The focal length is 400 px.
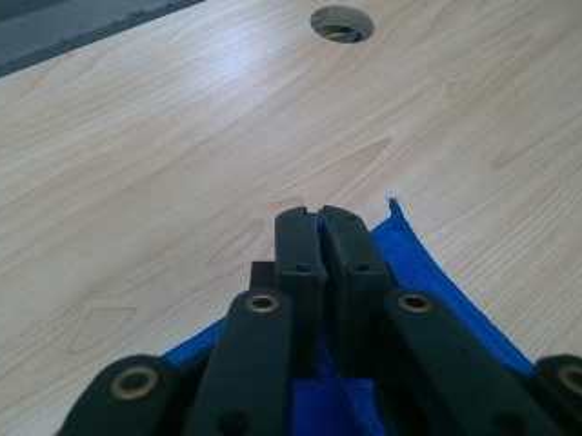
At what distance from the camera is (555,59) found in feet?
0.990

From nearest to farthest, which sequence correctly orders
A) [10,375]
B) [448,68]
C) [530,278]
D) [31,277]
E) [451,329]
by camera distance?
[451,329], [10,375], [31,277], [530,278], [448,68]

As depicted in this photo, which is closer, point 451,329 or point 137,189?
point 451,329

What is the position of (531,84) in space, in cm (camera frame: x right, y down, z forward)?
(16.9, -9.4, 28.3)

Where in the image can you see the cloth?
(424,280)

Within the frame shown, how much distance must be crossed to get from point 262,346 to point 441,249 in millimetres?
164

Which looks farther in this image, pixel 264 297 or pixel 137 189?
pixel 137 189

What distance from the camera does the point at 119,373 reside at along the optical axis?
0.195 ft

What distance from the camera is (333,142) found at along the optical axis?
9.33 inches

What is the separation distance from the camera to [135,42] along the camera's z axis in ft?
0.887

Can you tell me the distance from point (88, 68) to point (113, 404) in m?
0.259

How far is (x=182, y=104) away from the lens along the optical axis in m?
0.243

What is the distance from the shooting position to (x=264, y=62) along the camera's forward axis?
27.1cm

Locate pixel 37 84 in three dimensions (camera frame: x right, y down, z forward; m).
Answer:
(-0.160, -0.084, 0.241)

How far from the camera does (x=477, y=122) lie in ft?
0.843

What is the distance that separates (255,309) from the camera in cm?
7.1

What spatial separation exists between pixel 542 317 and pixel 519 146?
0.111 metres

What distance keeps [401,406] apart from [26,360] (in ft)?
0.520
